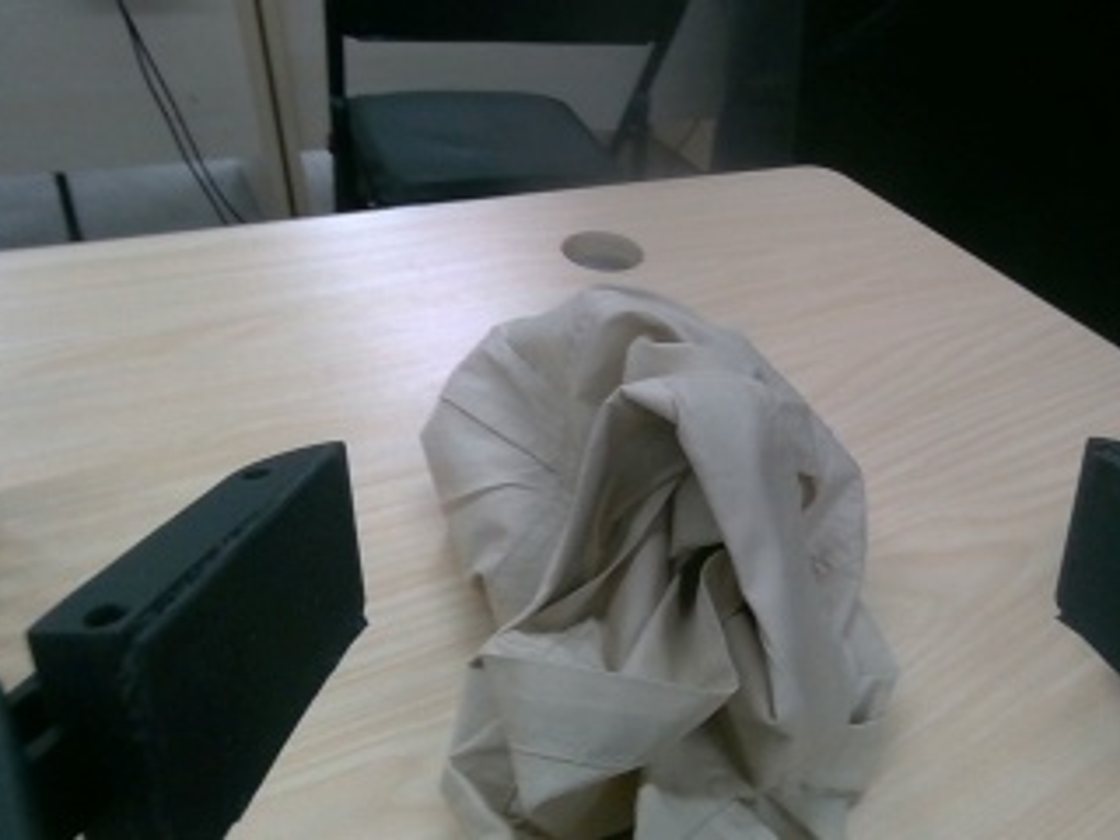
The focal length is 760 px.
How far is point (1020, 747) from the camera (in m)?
0.244
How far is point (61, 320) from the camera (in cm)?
34.8
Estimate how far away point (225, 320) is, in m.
0.362
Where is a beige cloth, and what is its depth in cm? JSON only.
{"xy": [680, 673], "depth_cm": 17.1}
